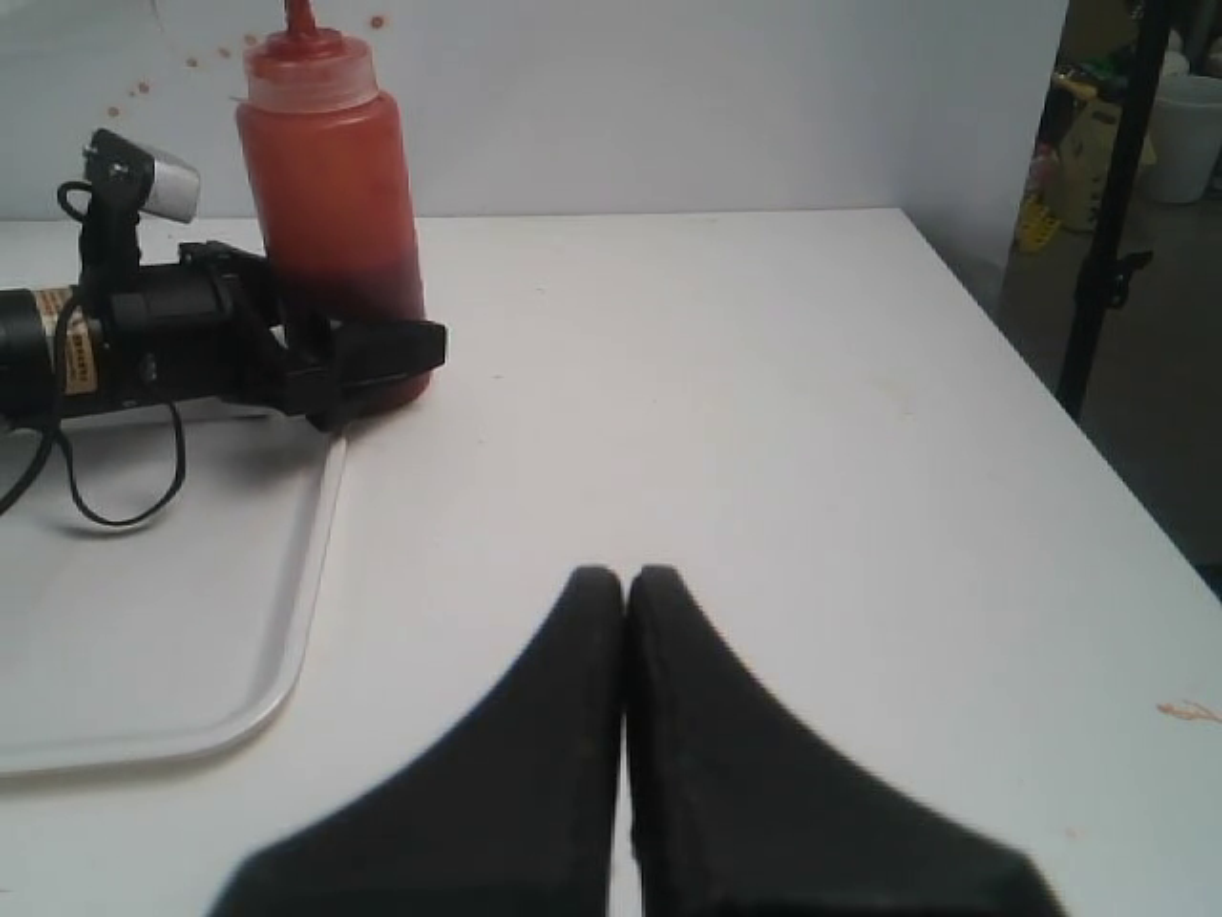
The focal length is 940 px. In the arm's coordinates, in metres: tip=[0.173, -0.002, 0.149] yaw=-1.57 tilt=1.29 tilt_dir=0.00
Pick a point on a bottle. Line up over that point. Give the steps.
Bottle: pixel (337, 172)
Going straight down, the gripper lands: below the picture
Offset right in the picture ≈ -0.123 m
Offset up in the picture ≈ 0.333 m
Picture right, in the arm's axes = (cos(yaw), sin(yaw)) = (cos(-1.57), sin(-1.57)) = (0.001, -1.000)
Picture up, in the arm's axes = (-sin(yaw), cos(yaw)) = (1.000, 0.001)
Move = offset right · picture right + offset up · picture up = -0.123 · (0.001, -1.000) + 0.333 · (1.000, 0.001) = (0.333, 0.123) m
Target = tip + move = (0.173, -0.002) + (0.333, 0.123) = (0.506, 0.121) m
Length of the move = √(0.333² + 0.123²) = 0.355 m
Lined up before moving (within 0.02 m)? 0.355 ≥ 0.02, so no
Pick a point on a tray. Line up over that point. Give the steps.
Tray: pixel (153, 631)
Going straight down, the gripper lands: below the picture
Offset right in the picture ≈ -0.168 m
Offset up in the picture ≈ 0.160 m
Picture right, in the arm's axes = (cos(yaw), sin(yaw)) = (cos(-1.57), sin(-1.57)) = (0.001, -1.000)
Picture up, in the arm's axes = (-sin(yaw), cos(yaw)) = (1.000, 0.001)
Move = offset right · picture right + offset up · picture up = -0.168 · (0.001, -1.000) + 0.160 · (1.000, 0.001) = (0.160, 0.168) m
Target = tip + move = (0.173, -0.002) + (0.160, 0.168) = (0.333, 0.166) m
Length of the move = √(0.160² + 0.168²) = 0.232 m
Lined up before moving (within 0.02 m)? 0.232 ≥ 0.02, so no
